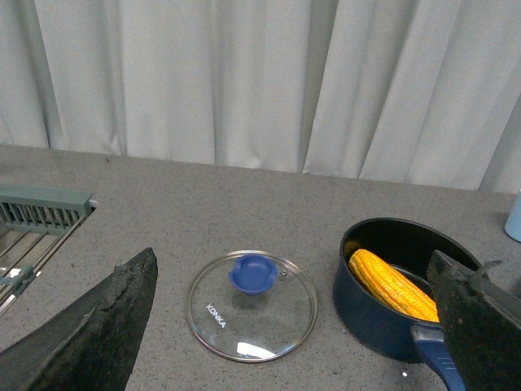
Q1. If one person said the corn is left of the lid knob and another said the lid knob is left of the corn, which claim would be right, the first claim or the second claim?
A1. the second claim

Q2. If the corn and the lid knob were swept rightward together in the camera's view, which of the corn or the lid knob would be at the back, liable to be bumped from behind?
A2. the lid knob

